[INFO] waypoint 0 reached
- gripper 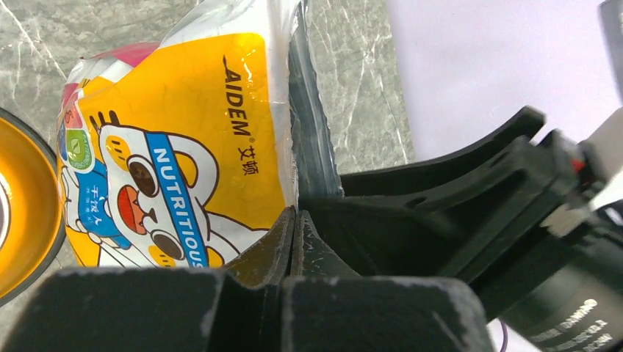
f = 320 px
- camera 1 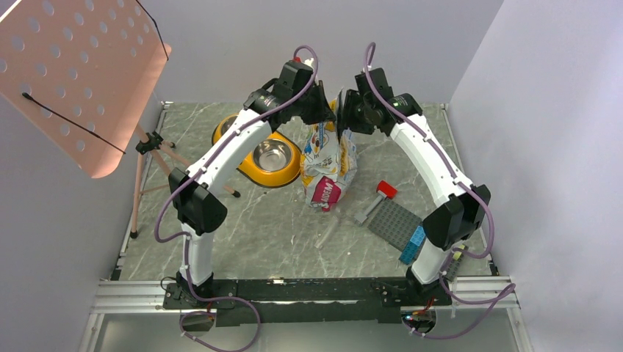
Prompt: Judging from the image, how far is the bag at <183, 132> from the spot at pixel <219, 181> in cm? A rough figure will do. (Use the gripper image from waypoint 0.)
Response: 3 centimetres.

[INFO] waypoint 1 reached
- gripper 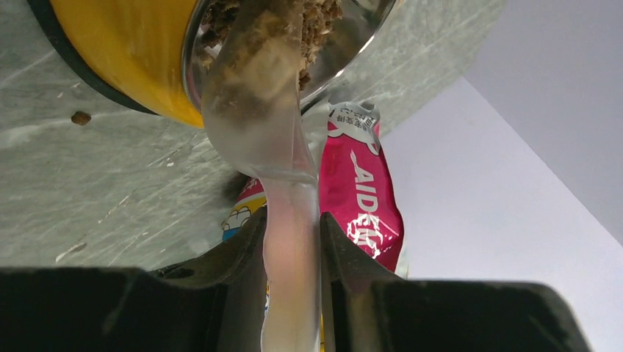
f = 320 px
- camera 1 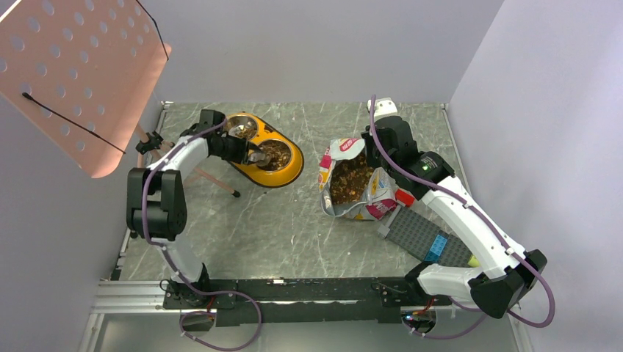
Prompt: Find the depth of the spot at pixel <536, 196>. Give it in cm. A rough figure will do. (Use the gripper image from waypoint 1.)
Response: 75 centimetres.

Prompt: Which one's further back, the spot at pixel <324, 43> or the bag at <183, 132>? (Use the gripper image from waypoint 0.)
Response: The spot at pixel <324, 43>.

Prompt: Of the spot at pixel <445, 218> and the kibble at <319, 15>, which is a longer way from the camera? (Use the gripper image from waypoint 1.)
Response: The spot at pixel <445, 218>.

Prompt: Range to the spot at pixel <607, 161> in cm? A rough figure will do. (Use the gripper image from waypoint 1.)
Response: 55 centimetres.

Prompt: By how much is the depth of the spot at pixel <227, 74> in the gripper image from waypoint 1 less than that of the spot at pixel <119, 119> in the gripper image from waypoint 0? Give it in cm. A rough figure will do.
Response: 6 centimetres.

